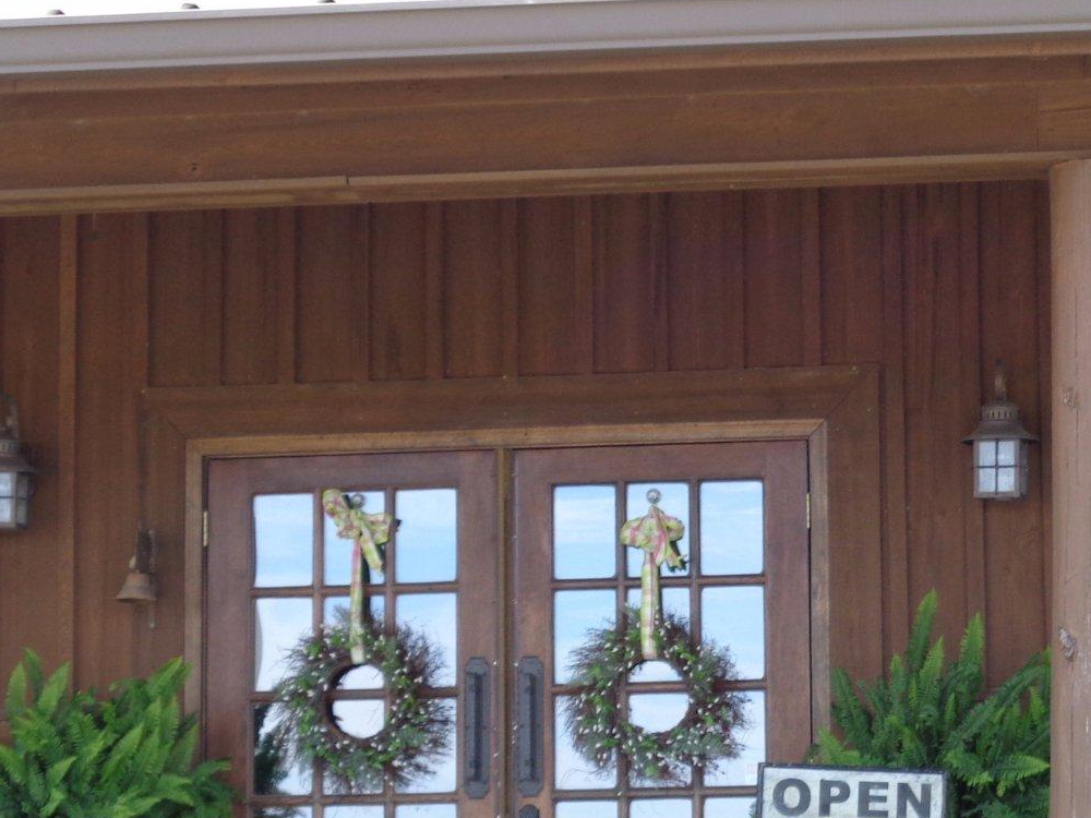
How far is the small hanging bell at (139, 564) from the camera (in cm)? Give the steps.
Opposite edges: (147, 528), (122, 602)
Real size: about 20.7 cm
Size in the image = sqrt((147 - 122)^2 + (602 - 528)^2) = 78 px
Focal length: about 2400 px
Depth = focal length * real size / size in the image = 2400 * 20.7 / 78 = 636.9 cm
